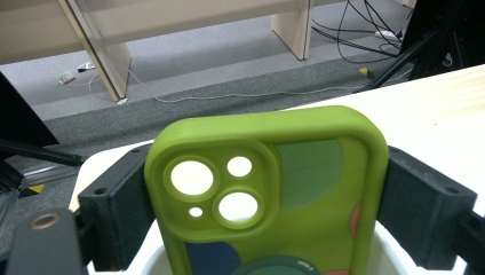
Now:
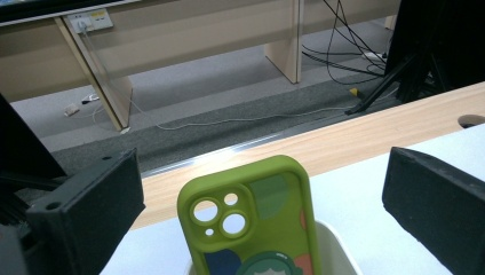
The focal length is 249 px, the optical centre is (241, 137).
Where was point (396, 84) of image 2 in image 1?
[409, 65]
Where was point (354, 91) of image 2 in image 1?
[364, 70]
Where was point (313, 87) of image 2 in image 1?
[321, 65]
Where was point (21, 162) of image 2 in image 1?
[10, 128]
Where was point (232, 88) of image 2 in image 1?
[236, 62]
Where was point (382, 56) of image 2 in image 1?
[397, 35]
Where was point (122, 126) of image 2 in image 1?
[119, 97]
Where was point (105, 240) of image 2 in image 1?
on the gripper
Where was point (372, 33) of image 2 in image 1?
[388, 10]
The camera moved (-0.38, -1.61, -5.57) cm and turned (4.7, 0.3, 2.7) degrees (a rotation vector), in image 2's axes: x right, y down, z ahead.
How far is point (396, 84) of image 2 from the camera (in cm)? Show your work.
Same point in image 1: (409, 65)
Lens distortion: small
Without the rotation = (409, 65) rotated by (-4.7, -0.3, -2.7) degrees = (401, 79)
Parallax in x = 401 - 396 = 5 px, too small to triangulate
Depth by eye ≈ 152.3 cm
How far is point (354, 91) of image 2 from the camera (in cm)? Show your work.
Same point in image 1: (364, 70)
Lens distortion: small
Without the rotation = (364, 70) rotated by (-4.7, -0.3, -2.7) degrees = (357, 86)
Parallax in y = 86 - 91 = -5 px, too small to triangulate
Depth by eye ≈ 158.7 cm
